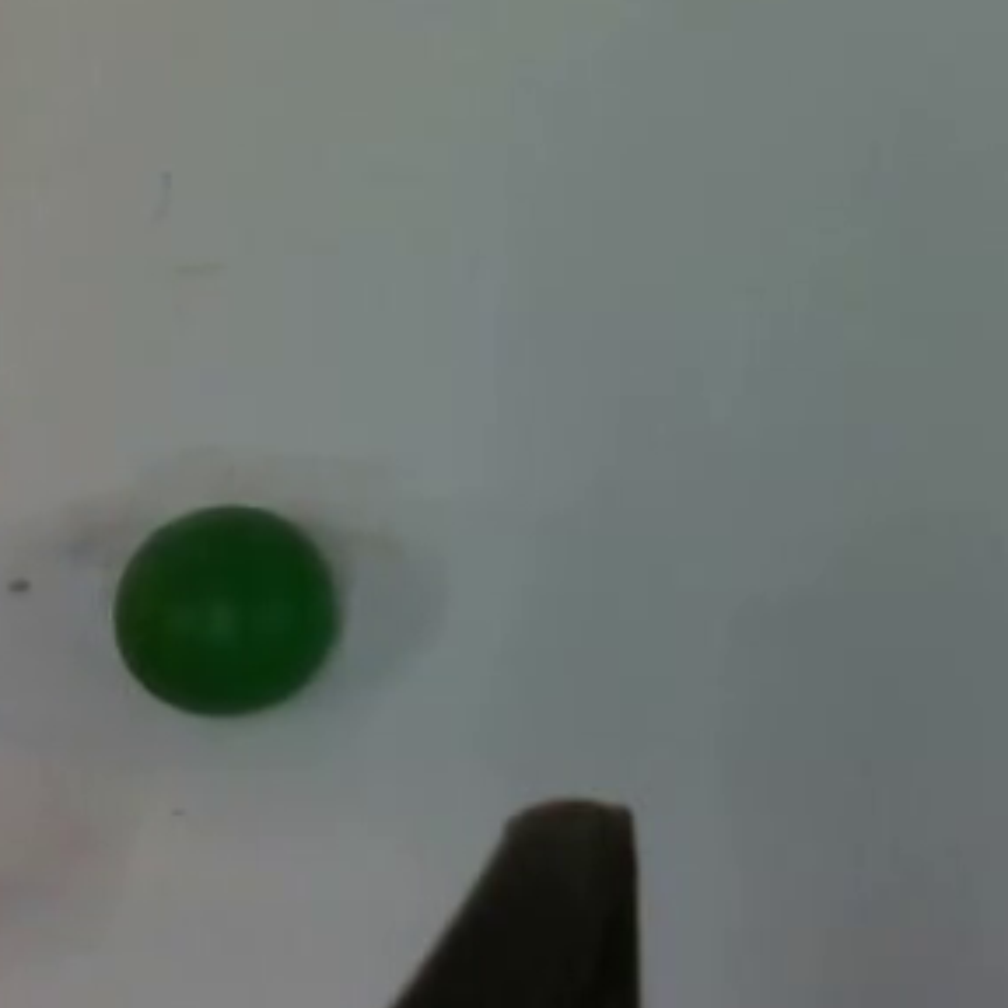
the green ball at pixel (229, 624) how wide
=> 4.4 centimetres
